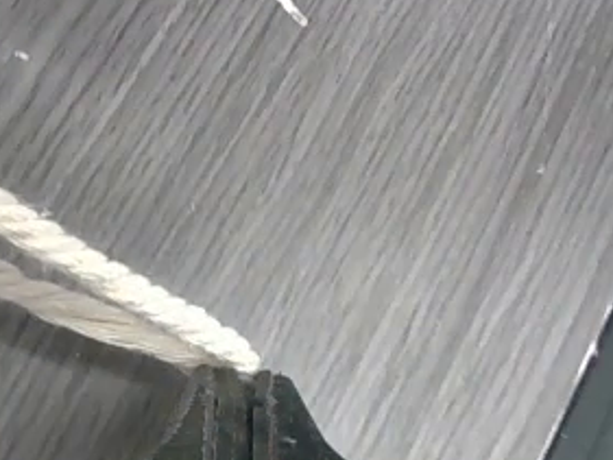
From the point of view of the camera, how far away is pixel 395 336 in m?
0.176

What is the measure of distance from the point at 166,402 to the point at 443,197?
0.072 meters

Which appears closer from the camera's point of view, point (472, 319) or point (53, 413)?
point (53, 413)

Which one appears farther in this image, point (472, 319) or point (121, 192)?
point (472, 319)

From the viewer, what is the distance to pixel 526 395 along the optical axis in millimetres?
185

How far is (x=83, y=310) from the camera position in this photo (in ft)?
0.496

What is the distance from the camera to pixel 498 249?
0.187 meters

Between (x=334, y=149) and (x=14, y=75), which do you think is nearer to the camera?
(x=14, y=75)

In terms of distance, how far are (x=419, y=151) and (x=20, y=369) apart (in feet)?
0.301

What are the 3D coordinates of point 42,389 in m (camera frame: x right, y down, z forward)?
(-0.048, 0.029, 0.151)

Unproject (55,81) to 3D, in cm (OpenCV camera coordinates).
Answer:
(-4.7, -2.7, 15.9)

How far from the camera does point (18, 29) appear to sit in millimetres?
158

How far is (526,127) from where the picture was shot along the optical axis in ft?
0.634

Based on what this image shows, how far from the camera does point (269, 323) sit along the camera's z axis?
6.58 inches

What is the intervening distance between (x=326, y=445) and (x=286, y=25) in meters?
0.099

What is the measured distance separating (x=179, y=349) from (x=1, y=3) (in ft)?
0.235

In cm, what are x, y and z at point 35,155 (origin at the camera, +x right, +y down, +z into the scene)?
(-5.0, -1.3, 15.6)

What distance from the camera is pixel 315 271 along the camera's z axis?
17.2cm

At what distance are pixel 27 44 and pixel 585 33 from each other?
0.124 meters

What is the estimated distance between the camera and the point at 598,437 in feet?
0.621

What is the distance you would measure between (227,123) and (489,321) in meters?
0.069
